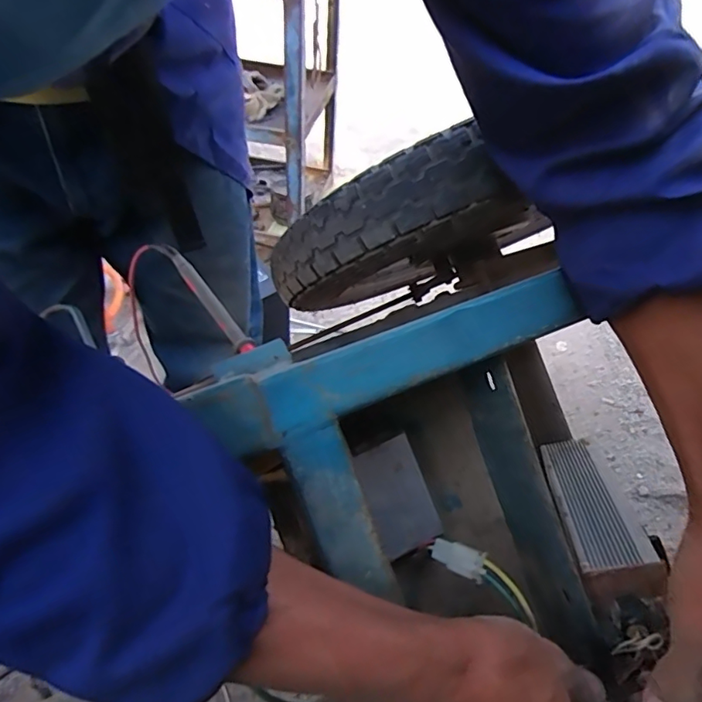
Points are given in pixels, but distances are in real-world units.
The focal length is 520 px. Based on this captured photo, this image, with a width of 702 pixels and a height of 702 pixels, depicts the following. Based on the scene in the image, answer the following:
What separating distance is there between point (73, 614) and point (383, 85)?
2.631m

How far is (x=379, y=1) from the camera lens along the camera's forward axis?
87.81 inches

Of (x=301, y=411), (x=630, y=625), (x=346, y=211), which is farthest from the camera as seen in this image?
(x=346, y=211)

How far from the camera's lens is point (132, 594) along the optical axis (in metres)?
0.203

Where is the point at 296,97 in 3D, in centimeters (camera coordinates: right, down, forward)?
(-12.4, -57.8, 119.3)

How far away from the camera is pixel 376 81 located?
242.7cm

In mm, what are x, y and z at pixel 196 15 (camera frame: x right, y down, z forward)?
(-147, -319, 499)

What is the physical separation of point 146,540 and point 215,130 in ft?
1.721

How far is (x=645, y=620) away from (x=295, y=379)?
0.293m

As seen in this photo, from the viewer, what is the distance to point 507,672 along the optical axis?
259mm

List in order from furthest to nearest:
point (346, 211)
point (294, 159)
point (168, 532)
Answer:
point (294, 159), point (346, 211), point (168, 532)

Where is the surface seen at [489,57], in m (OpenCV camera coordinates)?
(0.075, -0.159, 0.283)

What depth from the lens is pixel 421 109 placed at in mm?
2513

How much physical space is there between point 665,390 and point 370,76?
245.7 centimetres

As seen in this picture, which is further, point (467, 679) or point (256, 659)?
point (467, 679)

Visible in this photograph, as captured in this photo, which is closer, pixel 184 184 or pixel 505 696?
pixel 505 696

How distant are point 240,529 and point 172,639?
1.87 inches

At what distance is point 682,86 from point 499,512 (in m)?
0.336

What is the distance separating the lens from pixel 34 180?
53.4 cm

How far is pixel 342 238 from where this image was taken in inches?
17.07

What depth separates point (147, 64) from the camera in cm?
48.0

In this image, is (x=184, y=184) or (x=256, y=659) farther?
(x=184, y=184)

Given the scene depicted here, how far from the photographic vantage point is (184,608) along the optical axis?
207 millimetres
